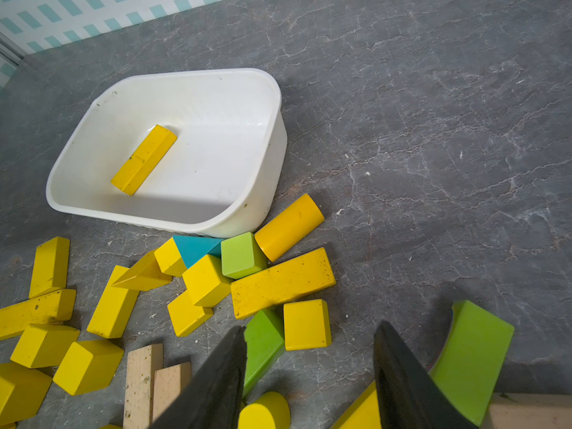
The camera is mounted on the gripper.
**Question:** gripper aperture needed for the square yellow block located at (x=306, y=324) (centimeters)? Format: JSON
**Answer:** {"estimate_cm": 3.3}

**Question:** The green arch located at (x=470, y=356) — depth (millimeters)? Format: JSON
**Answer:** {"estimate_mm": 147}

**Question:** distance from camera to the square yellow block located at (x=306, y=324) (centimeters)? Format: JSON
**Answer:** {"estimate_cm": 17.5}

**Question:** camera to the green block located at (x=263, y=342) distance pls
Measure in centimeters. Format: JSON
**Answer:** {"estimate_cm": 17.8}

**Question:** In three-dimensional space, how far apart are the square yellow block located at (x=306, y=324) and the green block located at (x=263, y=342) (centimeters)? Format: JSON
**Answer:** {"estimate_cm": 3.5}

